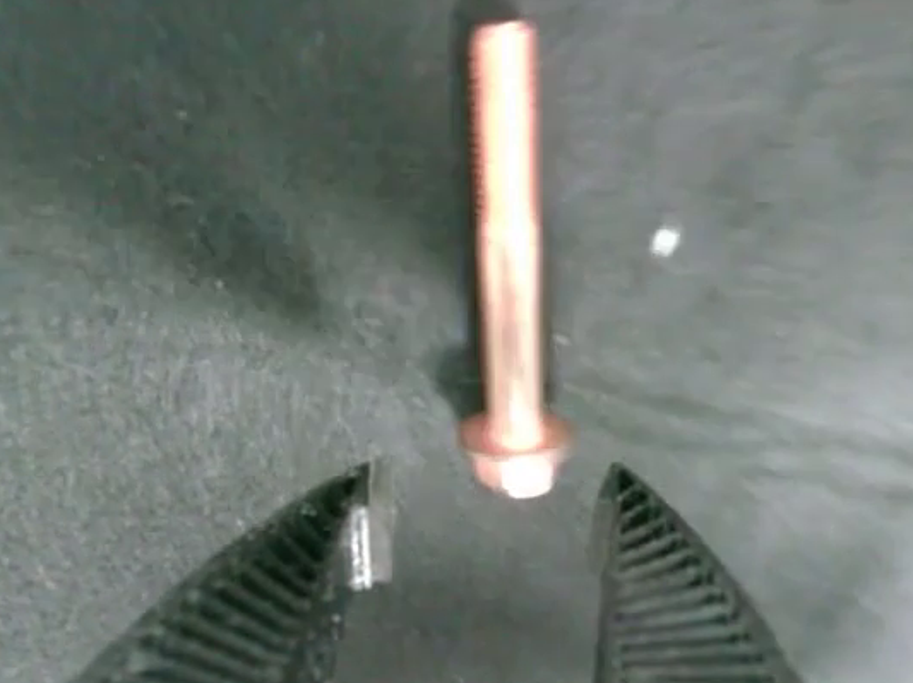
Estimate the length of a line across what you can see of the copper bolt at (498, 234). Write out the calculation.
Physical size: about 7.5 cm
Endpoints: (483, 25), (518, 496)
Apparent size = sqrt((518 - 483)^2 + (496 - 25)^2) = 472 px
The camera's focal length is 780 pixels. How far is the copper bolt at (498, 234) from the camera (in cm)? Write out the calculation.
Depth = focal length * physical size / apparent size = 780 * 7.5 / 472 = 12.4 cm
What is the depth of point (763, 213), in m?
0.116
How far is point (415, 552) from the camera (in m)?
0.149
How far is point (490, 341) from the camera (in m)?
0.127
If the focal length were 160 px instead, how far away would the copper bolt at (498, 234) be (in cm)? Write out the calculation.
Depth = focal length * physical size / apparent size = 160 * 7.5 / 472 = 2.5 cm
